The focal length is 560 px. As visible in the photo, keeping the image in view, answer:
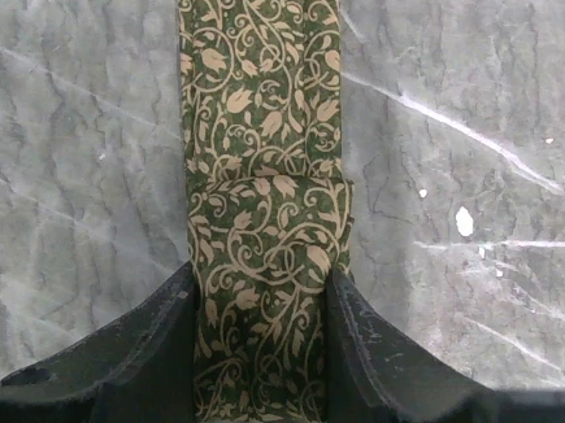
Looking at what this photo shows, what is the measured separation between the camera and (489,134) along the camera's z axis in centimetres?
17.2

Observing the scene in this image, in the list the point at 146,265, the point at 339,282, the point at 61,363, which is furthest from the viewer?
the point at 146,265

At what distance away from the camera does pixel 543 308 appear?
168 mm

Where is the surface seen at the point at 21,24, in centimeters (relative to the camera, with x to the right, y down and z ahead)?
(-7.7, -5.5, 16.5)

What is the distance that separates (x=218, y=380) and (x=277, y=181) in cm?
4.9

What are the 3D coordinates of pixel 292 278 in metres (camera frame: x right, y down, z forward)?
(0.002, 0.016, 0.131)

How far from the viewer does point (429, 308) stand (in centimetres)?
16.5

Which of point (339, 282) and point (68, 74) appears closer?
point (339, 282)

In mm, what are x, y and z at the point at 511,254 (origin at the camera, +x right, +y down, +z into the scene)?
(69, 13, 168)

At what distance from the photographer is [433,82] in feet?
0.565

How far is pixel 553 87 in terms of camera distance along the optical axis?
175 millimetres

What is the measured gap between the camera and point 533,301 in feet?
0.550

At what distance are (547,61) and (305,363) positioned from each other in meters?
0.123

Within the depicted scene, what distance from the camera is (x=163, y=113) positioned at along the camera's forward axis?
0.542 ft

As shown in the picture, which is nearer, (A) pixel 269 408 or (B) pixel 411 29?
(A) pixel 269 408

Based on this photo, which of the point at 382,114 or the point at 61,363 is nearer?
the point at 61,363

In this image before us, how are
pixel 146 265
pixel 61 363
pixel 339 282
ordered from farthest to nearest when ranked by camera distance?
1. pixel 146 265
2. pixel 339 282
3. pixel 61 363

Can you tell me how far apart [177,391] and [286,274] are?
0.126ft

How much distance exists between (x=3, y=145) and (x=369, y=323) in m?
0.119

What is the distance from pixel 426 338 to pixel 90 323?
9.7 cm

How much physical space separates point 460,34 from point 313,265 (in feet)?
0.309

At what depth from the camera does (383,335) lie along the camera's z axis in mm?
96

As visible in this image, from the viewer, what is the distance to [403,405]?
0.061 m
